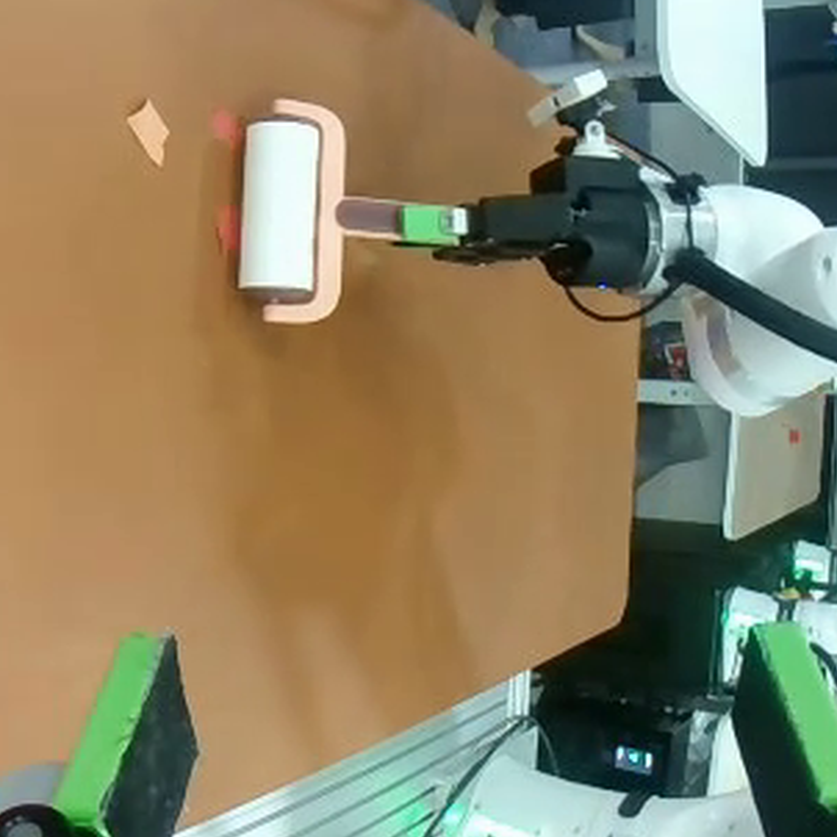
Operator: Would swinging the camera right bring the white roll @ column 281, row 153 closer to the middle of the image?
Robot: No
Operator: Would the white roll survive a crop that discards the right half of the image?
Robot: Yes
